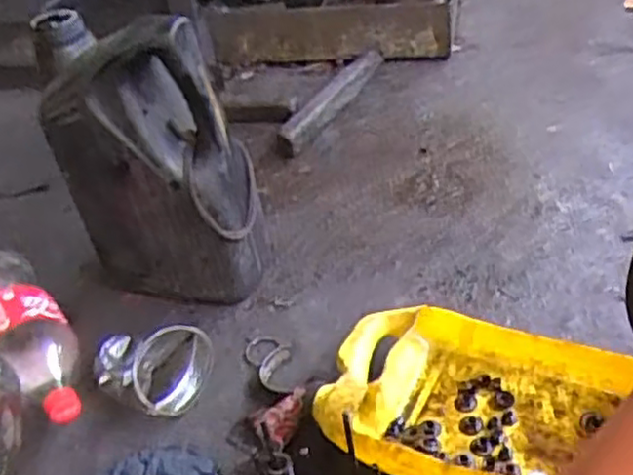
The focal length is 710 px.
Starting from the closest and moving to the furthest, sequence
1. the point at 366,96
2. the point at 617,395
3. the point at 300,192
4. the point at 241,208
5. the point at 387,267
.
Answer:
the point at 617,395 < the point at 241,208 < the point at 387,267 < the point at 300,192 < the point at 366,96

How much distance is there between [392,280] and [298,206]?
19.8 centimetres

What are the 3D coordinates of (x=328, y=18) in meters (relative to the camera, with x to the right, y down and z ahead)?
(0.021, -0.366, 1.202)

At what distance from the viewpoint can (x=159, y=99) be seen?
75.5 centimetres

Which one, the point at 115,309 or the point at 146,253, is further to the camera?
the point at 115,309

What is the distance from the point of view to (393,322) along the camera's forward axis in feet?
2.453

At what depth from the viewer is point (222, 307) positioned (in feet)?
2.842

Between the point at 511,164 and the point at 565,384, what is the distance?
0.416 metres

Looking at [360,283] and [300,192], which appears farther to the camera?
[300,192]

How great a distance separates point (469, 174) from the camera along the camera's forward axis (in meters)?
1.019

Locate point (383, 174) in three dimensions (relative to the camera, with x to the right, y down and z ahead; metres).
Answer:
(0.099, -0.093, 1.042)

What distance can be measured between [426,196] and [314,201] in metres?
0.160

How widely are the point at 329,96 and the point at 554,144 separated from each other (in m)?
0.374

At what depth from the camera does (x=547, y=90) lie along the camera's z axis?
3.769 ft

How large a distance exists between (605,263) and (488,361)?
228 millimetres

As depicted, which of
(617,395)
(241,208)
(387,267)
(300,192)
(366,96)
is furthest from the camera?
(366,96)

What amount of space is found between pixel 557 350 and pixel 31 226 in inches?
30.30

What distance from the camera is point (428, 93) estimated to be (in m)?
1.224

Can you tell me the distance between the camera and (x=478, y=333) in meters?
0.727

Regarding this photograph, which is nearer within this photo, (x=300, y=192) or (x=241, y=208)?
(x=241, y=208)

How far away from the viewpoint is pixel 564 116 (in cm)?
109.7

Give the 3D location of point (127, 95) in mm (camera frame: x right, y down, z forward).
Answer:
(-191, -144, 745)

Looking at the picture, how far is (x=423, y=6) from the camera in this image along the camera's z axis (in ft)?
4.193
